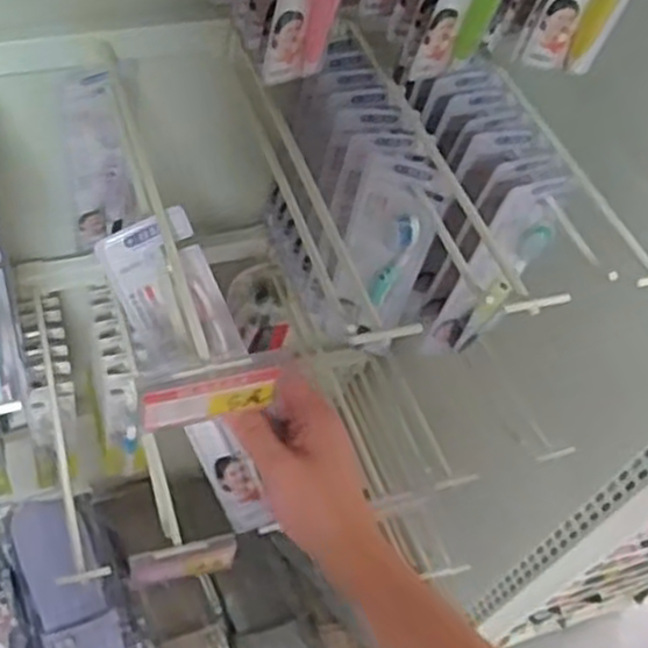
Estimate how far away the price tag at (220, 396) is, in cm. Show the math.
Edges: (138, 409), (281, 374)
Physical size: about 7.4 cm
Size in the image = sqrt((281 - 138)^2 + (409 - 374)^2) = 147 px
Focal length: about 860 px
Distance from the camera = focal length * physical size / size in the image = 860 * 7.4 / 147 = 43.3 cm
